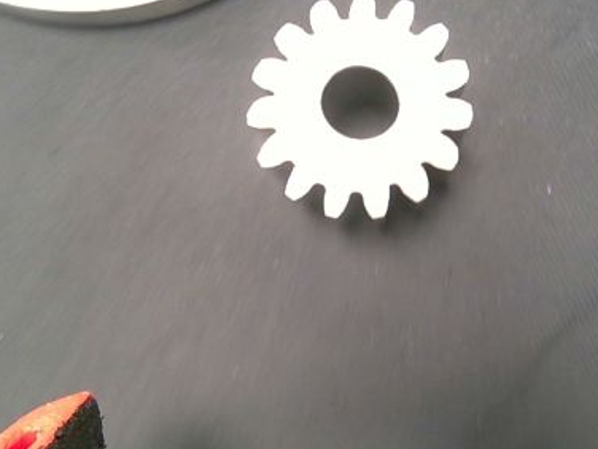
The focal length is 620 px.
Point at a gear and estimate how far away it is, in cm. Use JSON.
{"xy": [328, 158], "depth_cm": 11.2}
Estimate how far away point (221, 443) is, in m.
0.134
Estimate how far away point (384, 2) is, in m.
0.137
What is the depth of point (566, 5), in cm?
13.5
